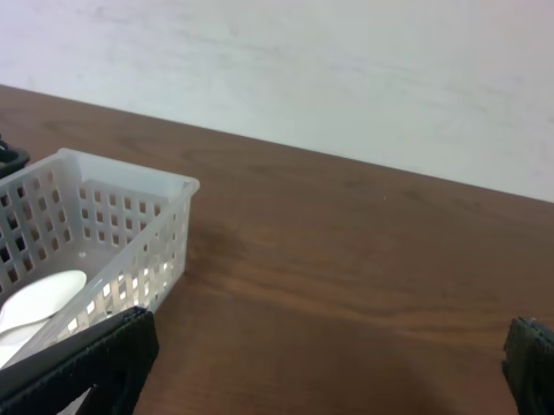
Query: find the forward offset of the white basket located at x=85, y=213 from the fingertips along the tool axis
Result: Around 22.6 cm
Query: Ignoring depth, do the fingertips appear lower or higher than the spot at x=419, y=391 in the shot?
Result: Higher
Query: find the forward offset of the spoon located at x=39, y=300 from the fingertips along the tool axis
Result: Around 15.0 cm
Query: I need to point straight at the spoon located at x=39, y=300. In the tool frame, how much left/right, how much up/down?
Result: 21.7 cm to the left, 10.9 cm down
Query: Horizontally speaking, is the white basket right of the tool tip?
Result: Nope
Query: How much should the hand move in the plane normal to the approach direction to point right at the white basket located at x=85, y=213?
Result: 21.8 cm to the left, 7.3 cm down
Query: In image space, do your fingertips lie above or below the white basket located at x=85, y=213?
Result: Below
